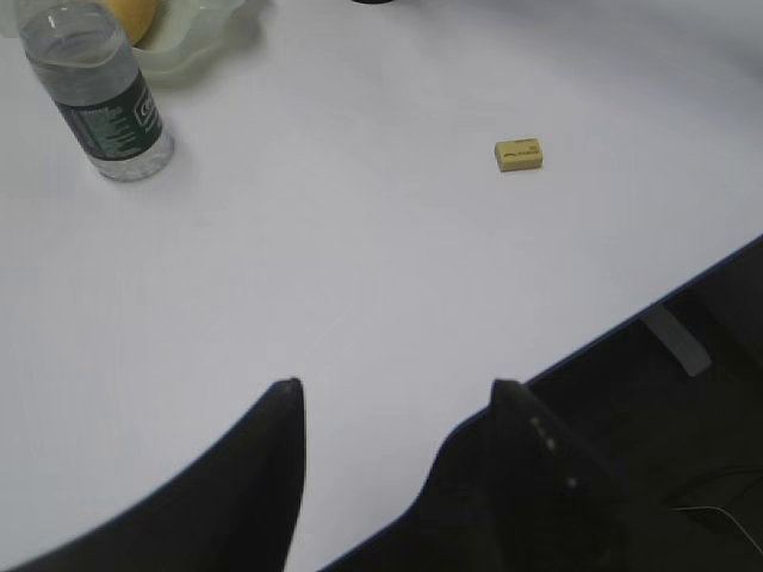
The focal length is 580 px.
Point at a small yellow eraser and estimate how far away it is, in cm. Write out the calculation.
Position in the image: (522, 154)
Endpoints: (496, 157), (542, 152)
Apparent size = √((542 - 496)² + (157 - 152)²) = 46 px
Real size ≈ 3.4 cm
Depth = focal length · real size / apparent size = 580 · 3.4 / 46 = 42.9 cm
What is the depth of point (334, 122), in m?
0.473
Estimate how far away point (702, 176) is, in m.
0.441
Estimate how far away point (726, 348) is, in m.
1.082
